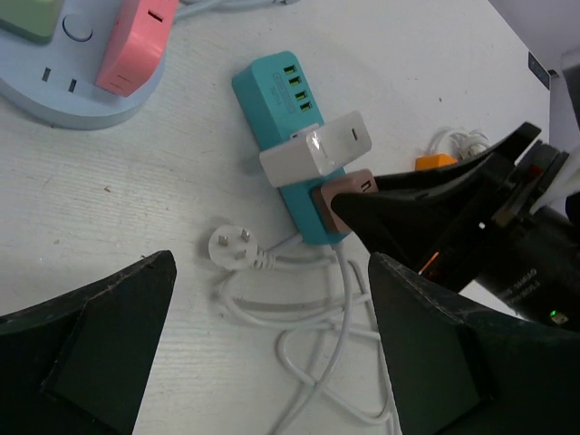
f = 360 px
the white charger overall length (cm): 7.6
the white charger width (real) (cm): 3.1
the white charger camera distance (cm): 22.2
the teal power strip z distance from camera (cm): 27.1
the white charger located at (319, 149) / the teal power strip located at (273, 91) distance (cm): 8.0
